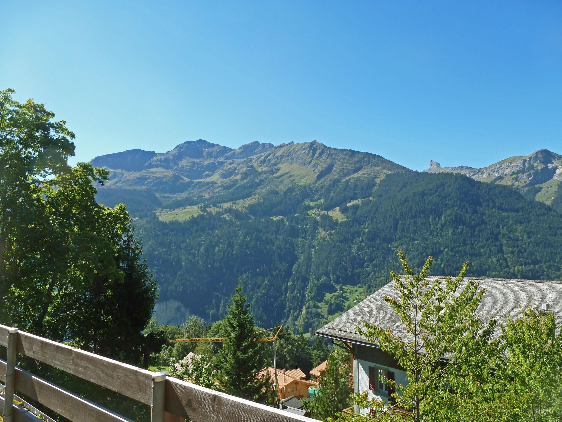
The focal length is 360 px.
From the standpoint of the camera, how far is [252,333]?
23625mm

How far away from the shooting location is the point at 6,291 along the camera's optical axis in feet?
51.2

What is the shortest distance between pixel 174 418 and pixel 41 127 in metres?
19.5

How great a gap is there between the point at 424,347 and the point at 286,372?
66.2 meters

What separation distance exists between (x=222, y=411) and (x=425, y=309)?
7.03m

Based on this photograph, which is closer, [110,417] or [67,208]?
[110,417]

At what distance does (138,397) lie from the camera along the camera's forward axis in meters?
2.16

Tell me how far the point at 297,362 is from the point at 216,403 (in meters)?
84.0

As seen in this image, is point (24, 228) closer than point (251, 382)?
Yes

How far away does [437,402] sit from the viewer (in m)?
6.79

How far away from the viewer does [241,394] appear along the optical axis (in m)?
22.9

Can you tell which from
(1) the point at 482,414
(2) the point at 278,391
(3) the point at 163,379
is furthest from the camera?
(2) the point at 278,391

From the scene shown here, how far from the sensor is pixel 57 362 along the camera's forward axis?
2.88m

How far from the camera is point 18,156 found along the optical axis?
15.8 metres

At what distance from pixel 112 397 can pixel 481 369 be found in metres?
16.0

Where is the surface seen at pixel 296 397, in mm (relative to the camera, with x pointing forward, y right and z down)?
(57062, 2492, 29969)

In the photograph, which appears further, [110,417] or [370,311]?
[370,311]

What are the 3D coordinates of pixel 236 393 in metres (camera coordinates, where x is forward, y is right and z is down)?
(22.89, -2.88, 11.72)

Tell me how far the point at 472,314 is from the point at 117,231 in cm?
2032

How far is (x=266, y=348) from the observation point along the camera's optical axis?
77.4m

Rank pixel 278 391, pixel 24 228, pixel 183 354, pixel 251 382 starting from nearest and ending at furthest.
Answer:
1. pixel 24 228
2. pixel 251 382
3. pixel 278 391
4. pixel 183 354

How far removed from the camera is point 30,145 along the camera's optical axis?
54.2 feet

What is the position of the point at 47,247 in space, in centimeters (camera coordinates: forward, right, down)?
(1594, -1048, 163)
